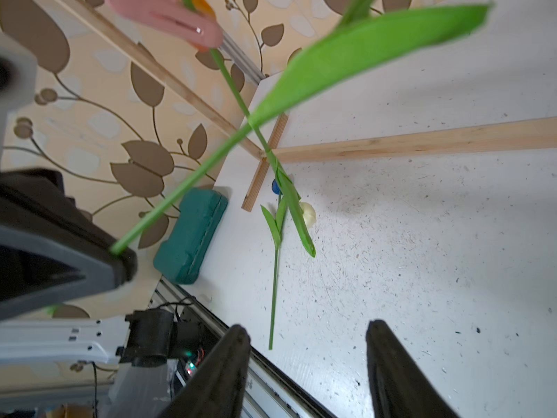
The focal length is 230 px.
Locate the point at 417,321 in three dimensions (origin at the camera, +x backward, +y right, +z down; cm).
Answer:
(-27.3, 17.1, 12.9)

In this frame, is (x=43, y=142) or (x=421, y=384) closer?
(x=421, y=384)

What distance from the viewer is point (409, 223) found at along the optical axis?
318 mm

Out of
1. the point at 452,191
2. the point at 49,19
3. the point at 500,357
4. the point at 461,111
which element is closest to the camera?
the point at 500,357

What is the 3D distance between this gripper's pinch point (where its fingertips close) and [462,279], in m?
0.26

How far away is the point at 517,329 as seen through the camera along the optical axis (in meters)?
0.21

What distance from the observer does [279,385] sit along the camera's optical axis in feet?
1.23

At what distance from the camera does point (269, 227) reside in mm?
502

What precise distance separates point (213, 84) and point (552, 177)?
879 mm

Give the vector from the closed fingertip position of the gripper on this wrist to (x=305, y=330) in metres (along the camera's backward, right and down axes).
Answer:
(-0.280, 0.034, 0.133)

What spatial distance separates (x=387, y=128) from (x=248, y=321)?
430 millimetres

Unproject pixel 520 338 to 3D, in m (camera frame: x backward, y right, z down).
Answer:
(-0.207, 0.238, 0.119)

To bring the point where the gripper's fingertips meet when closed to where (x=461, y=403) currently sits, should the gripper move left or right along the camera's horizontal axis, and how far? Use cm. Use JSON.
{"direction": "right", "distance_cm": 17.6}

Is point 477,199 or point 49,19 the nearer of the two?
point 477,199

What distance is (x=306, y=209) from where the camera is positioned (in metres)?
0.46

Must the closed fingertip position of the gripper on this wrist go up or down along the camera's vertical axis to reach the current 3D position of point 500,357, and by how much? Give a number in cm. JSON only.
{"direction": "down", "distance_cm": 9.0}

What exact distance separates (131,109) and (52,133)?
0.17 m

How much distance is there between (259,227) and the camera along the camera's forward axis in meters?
0.55

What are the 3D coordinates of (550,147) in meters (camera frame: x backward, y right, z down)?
(-0.234, 0.313, -0.065)

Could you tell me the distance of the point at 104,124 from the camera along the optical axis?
0.65 meters

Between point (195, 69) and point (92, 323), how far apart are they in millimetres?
701

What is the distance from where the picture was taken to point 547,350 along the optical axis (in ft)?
0.63

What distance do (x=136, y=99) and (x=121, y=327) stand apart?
54.4 centimetres

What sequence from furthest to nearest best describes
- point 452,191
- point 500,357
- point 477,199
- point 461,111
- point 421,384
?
point 461,111, point 452,191, point 477,199, point 500,357, point 421,384

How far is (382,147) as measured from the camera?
35.7 cm

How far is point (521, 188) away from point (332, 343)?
0.997 ft

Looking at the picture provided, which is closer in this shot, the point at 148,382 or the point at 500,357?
the point at 500,357
